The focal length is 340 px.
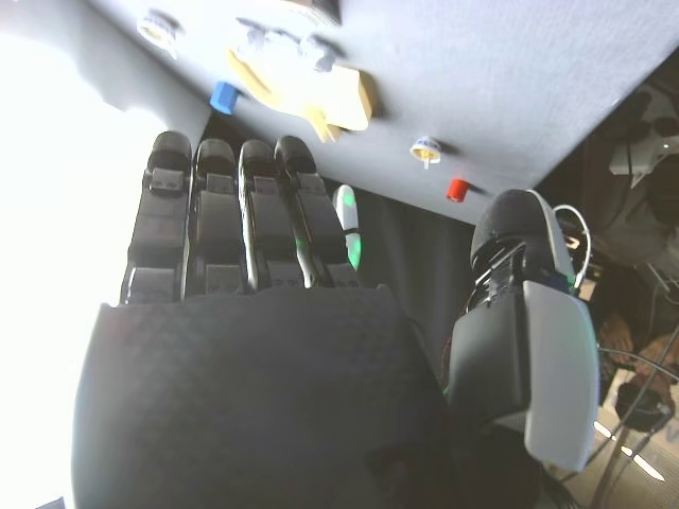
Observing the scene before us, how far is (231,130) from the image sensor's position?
2.502 feet
